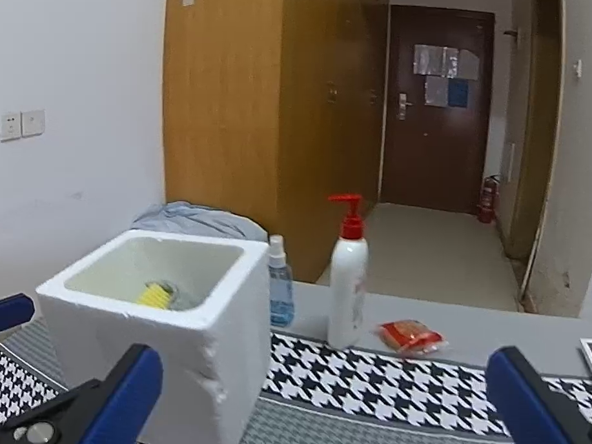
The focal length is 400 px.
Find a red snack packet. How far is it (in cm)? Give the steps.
Location: (409, 335)
Edges: (380, 337), (443, 337)
Apparent size = 443 - 380 = 63 px
Physical size: about 8.5 cm
Depth = focal length * physical size / apparent size = 400 * 8.5 / 63 = 54.0 cm
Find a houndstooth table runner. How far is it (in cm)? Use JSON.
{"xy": [323, 396], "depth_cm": 42.0}
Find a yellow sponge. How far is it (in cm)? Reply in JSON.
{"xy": [155, 294], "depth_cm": 35.3}
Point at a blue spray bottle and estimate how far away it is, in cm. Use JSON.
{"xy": [281, 283], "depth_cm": 54.4}
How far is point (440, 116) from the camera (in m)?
3.63
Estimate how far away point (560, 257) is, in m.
1.60
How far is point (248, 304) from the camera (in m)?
0.35
